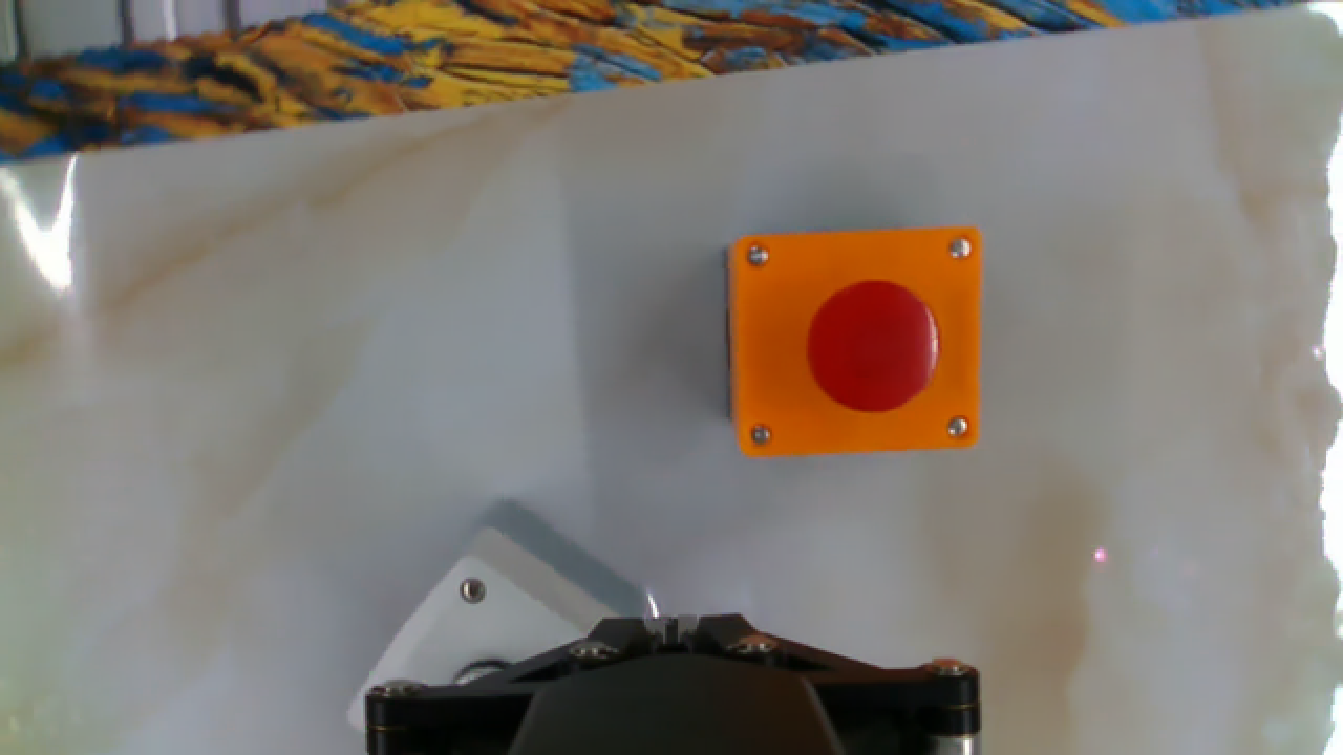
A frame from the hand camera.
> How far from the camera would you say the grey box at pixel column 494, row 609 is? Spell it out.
Thirty-one centimetres
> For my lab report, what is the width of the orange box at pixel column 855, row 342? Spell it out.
Eight centimetres
